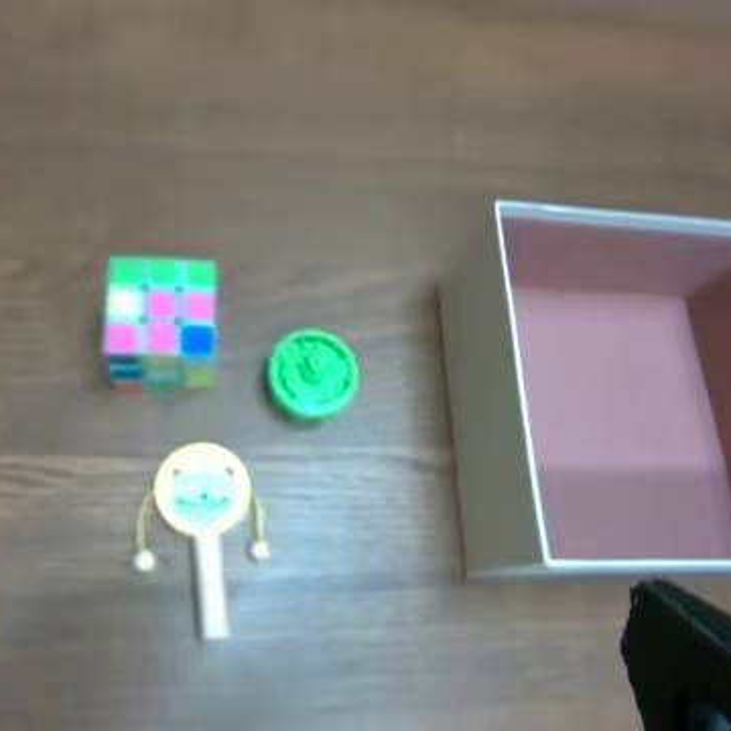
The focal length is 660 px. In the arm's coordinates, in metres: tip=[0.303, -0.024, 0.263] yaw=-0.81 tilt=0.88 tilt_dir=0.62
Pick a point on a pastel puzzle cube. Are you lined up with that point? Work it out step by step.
Pastel puzzle cube: pixel (163, 291)
Going straight down, the gripper lands at: (214, 635)
Error right in the picture ≈ -0.039 m
Error up in the picture ≈ 0.167 m
Picture right, in the arm's axes = (cos(yaw), sin(yaw)) = (cos(-0.81), sin(-0.81)) = (0.689, -0.724)
Picture up, in the arm's axes = (-sin(yaw), cos(yaw)) = (0.724, 0.689)
Move = error right * picture right + error up * picture up = -0.039 * (0.689, -0.724) + 0.167 * (0.724, 0.689) = (0.094, 0.143) m
Goal = tip + move = (0.303, -0.024) + (0.094, 0.143) = (0.397, 0.119) m
Length of the move = sqrt(0.094^2 + 0.143^2) = 0.171 m
Lined up (within 0.02 m)? 0.171 >= 0.02, so no
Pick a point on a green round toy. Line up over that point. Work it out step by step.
Green round toy: pixel (311, 364)
Going straight down, the gripper lands at: (214, 635)
Error right in the picture ≈ 0.047 m
Error up in the picture ≈ 0.148 m
Picture right, in the arm's axes = (cos(yaw), sin(yaw)) = (cos(-0.81), sin(-0.81)) = (0.689, -0.724)
Picture up, in the arm's axes = (-sin(yaw), cos(yaw)) = (0.724, 0.689)
Move = error right * picture right + error up * picture up = 0.047 * (0.689, -0.724) + 0.148 * (0.724, 0.689) = (0.140, 0.068) m
Goal = tip + move = (0.303, -0.024) + (0.140, 0.068) = (0.443, 0.044) m
Length of the move = sqrt(0.140^2 + 0.068^2) = 0.156 m
Lined up to begin with (within 0.02 m)? 0.156 >= 0.02, so no
